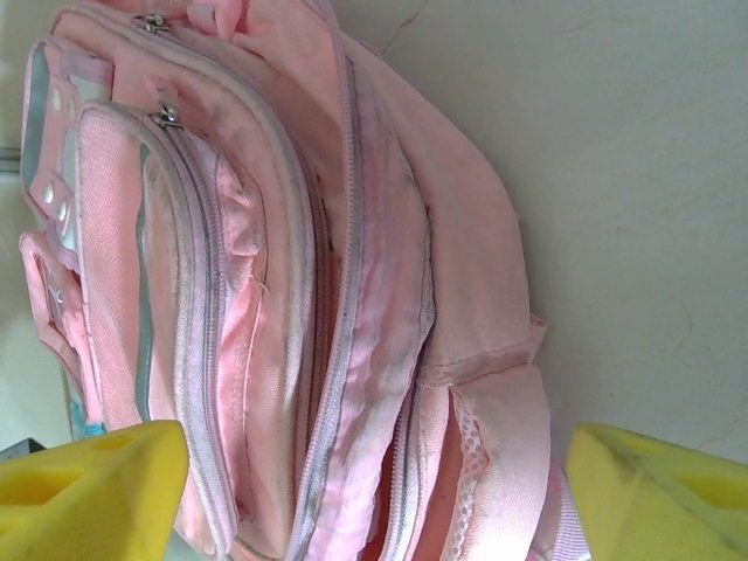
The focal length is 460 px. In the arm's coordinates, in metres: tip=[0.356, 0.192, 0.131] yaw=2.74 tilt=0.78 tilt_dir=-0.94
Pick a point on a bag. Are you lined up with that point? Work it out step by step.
Bag: at (274, 262)
Going straight down, the gripper lands at: (569, 343)
Gap right in the image ~ -0.070 m
Gap up in the image ~ 0.033 m
Image right, in the arm's axes = (cos(yaw), sin(yaw)) = (cos(2.74), sin(2.74)) = (-0.920, 0.391)
Image up, in the arm's axes = (-sin(yaw), cos(yaw)) = (-0.391, -0.920)
Move = gap right * image right + gap up * image up = -0.070 * (-0.920, 0.391) + 0.033 * (-0.391, -0.920) = (0.051, -0.058) m
Target = tip + move = (0.356, 0.192) + (0.051, -0.058) = (0.407, 0.134) m
Distance to move = sqrt(0.051**2 + (-0.058)**2) = 0.077 m
Lined up (within 0.02 m)? 0.077 >= 0.02, so no
